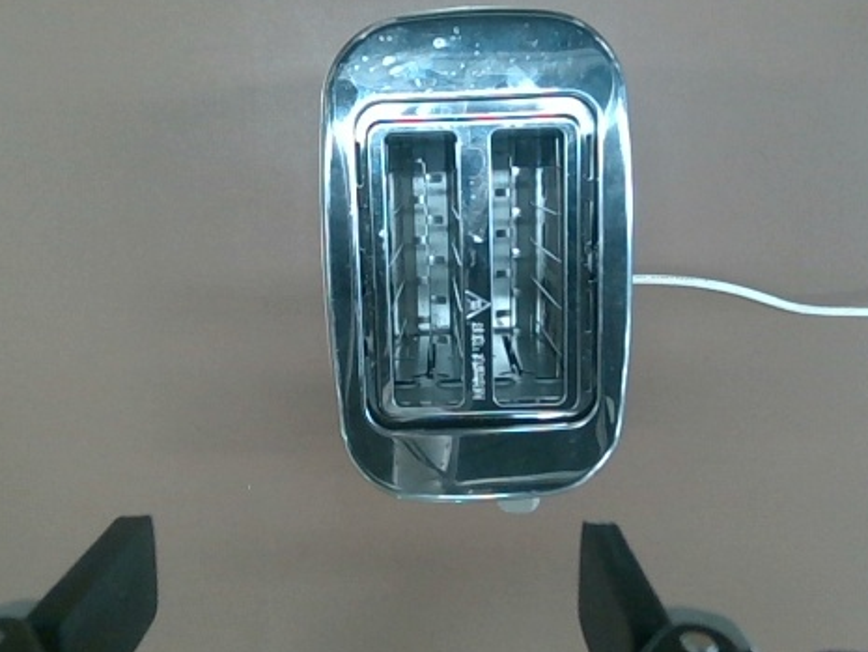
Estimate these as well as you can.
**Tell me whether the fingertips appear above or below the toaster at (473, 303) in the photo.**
Below

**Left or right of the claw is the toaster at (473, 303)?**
Right

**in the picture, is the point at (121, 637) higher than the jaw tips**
No

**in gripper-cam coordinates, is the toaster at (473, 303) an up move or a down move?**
Up

